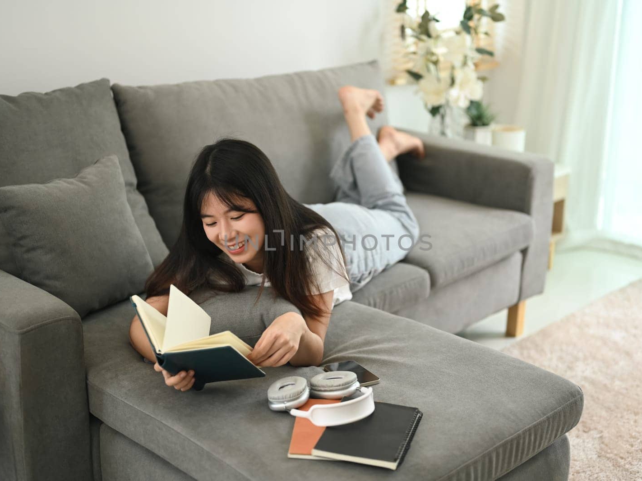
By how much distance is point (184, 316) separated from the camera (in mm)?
1343

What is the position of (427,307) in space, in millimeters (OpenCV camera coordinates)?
(328, 207, 2191)

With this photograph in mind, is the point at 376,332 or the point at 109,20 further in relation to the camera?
the point at 109,20

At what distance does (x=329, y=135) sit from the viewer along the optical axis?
95.5 inches

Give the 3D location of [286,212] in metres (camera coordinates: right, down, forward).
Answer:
(-0.08, -0.06, 1.57)

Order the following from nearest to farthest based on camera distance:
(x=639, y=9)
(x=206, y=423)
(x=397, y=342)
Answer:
(x=206, y=423) < (x=397, y=342) < (x=639, y=9)

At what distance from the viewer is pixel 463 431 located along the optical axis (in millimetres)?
1267

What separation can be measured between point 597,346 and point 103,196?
1.73 metres

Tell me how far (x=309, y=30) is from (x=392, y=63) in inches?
21.1

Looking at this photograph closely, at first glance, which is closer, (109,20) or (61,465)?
(61,465)

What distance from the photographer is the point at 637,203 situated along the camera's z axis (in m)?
3.33

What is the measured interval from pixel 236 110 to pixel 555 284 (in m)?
1.65

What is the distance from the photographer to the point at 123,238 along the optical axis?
5.60ft

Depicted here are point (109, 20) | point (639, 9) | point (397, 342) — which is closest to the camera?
point (397, 342)

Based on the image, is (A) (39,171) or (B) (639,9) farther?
(B) (639,9)

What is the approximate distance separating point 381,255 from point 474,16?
6.24ft

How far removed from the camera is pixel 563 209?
3278 mm

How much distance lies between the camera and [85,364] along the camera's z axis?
59.0 inches

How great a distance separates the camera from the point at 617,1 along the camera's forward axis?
10.3 ft

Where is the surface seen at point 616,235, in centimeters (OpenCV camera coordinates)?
(142, -2, 341)

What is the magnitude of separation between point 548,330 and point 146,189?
1.52 meters

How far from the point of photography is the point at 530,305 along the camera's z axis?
9.46ft

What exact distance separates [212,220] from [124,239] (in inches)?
12.2
